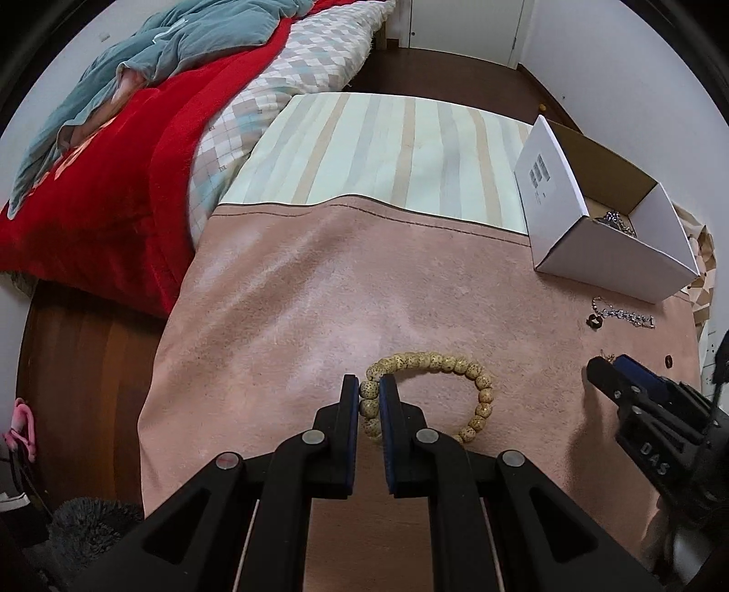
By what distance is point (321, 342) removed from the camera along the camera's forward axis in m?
0.163

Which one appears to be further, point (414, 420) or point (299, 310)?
point (299, 310)

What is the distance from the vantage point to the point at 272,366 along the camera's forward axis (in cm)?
15.7

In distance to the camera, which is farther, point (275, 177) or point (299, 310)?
point (275, 177)

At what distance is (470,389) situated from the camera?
153 mm

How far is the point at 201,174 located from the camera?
0.199 metres

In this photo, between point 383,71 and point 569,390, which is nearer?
point 569,390

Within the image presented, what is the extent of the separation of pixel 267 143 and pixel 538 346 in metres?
0.297

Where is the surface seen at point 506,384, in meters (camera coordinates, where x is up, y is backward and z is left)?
(-0.046, -0.153, -0.086)

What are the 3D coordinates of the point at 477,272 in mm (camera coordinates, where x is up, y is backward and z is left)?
(26, -180, -76)

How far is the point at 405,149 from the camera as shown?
224 mm

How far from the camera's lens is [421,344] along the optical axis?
163 millimetres

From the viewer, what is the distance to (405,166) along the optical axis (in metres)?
0.213

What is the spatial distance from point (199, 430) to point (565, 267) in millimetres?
274

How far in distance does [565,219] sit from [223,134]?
0.967 feet

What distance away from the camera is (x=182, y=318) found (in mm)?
167

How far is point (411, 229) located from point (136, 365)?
81.5 cm

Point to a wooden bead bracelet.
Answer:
[474, 369]
